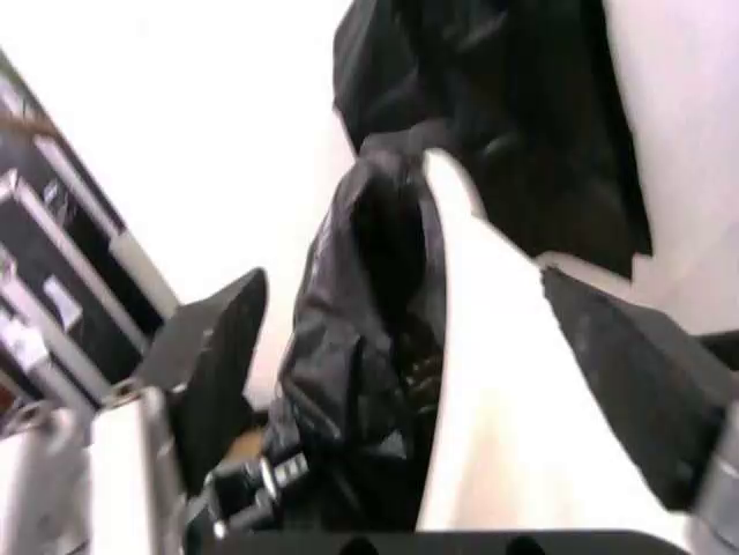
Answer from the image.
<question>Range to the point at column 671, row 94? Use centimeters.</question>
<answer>38.6cm</answer>
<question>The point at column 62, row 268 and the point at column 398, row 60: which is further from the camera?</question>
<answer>the point at column 62, row 268</answer>
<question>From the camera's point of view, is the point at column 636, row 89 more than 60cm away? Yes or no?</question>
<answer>no</answer>
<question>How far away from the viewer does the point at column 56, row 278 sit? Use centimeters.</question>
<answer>103.2cm</answer>
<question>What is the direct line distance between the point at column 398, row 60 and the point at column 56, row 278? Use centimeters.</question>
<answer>110.6cm</answer>
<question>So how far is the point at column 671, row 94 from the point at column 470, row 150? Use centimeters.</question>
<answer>20.9cm</answer>
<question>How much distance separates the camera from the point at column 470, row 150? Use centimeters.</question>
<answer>43.3cm</answer>
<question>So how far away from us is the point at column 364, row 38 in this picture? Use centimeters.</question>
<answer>40.5cm</answer>
